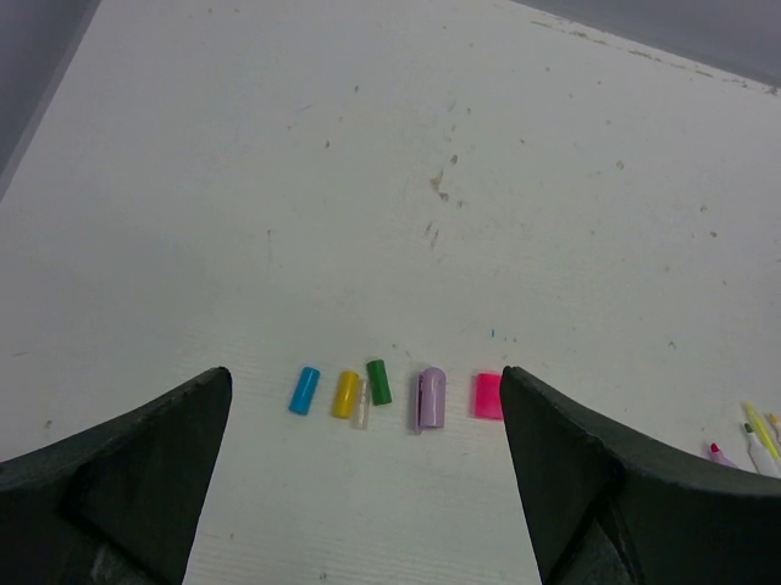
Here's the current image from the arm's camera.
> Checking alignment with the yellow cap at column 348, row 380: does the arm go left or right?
left
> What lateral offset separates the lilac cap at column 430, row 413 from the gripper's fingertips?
30 mm right
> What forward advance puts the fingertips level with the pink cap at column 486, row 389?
roughly 94 mm
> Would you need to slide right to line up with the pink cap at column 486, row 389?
yes
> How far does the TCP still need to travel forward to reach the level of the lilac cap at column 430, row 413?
roughly 71 mm
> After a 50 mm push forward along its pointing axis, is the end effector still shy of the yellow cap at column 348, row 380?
yes
